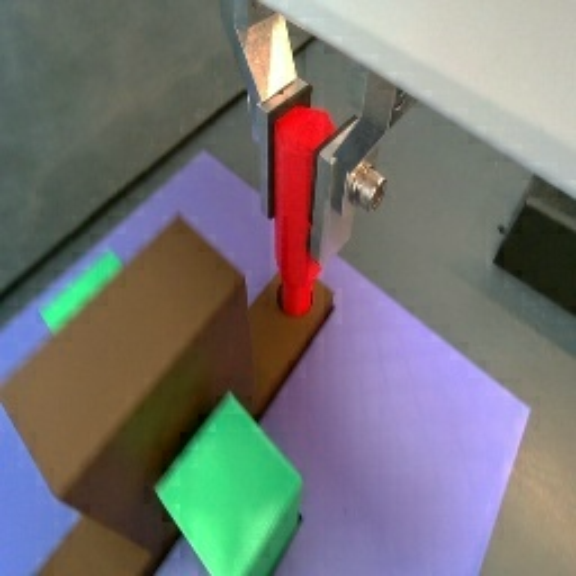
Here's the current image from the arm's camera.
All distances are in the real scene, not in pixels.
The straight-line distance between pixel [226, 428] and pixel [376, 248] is 0.21 m.
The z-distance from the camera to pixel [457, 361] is 0.18 m.
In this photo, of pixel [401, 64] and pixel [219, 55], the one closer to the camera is pixel [401, 64].
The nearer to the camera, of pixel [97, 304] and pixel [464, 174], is pixel [97, 304].
